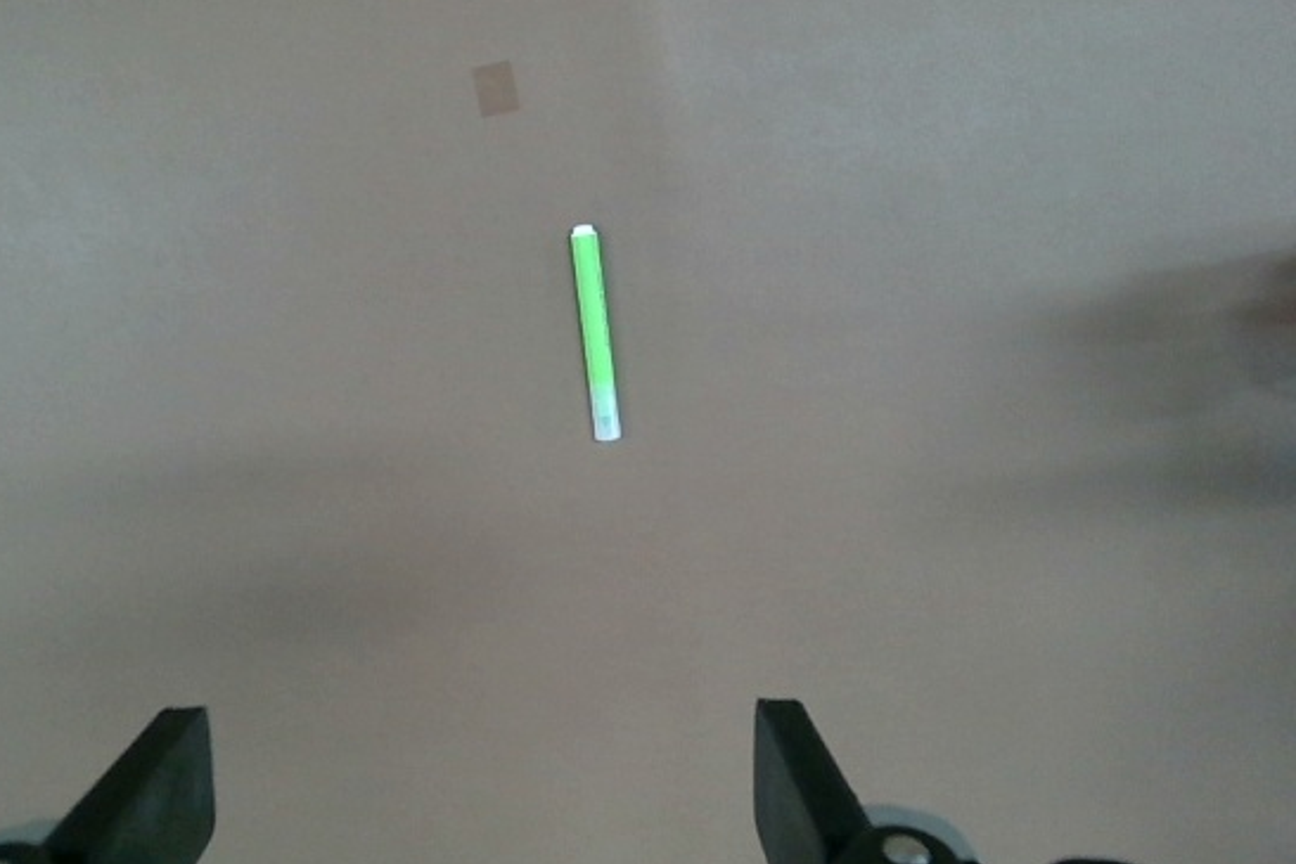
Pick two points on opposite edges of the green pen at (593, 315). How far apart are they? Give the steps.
Real size ≈ 13.4 cm
Edge pixels: (583, 225), (608, 441)
Apparent size = √((608 - 583)² + (441 - 225)²) = 217 px
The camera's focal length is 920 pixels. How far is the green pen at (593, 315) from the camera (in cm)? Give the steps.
Depth = focal length · real size / apparent size = 920 · 13.4 / 217 = 56.8 cm
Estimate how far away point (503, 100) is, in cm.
55.4
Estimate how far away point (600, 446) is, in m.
0.576
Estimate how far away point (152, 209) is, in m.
0.566
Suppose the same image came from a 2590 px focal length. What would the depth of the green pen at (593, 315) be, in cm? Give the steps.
Depth = focal length · real size / apparent size = 2590 · 13.4 / 217 = 159.9 cm
